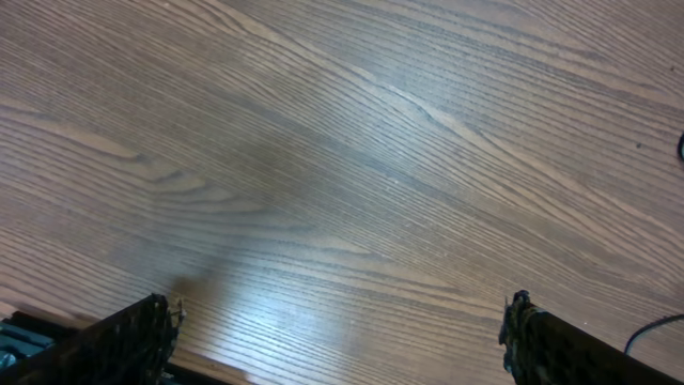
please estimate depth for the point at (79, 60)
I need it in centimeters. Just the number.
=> 31.7
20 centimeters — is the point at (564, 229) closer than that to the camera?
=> no
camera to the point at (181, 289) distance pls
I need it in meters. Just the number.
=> 0.364
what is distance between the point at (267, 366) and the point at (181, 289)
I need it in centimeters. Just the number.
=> 12.9
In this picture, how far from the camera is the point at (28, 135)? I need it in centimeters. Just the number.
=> 32.6
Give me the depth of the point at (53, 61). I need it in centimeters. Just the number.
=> 31.6
